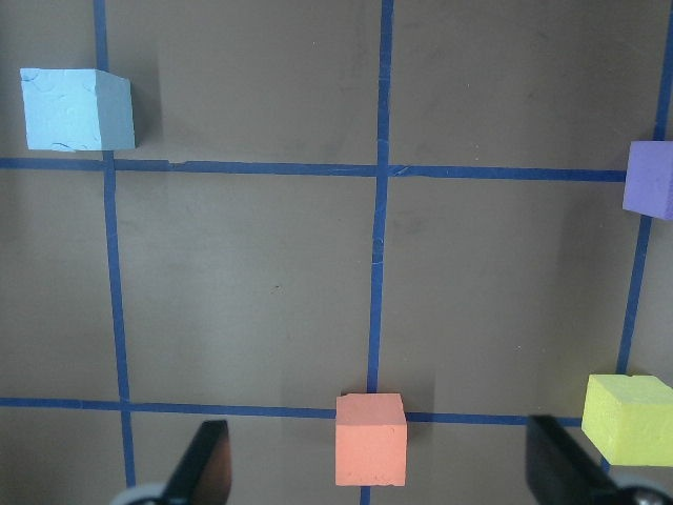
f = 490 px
Euclidean distance, fingertips → the block at (x=370, y=420) in cm?
roughly 27.2 cm
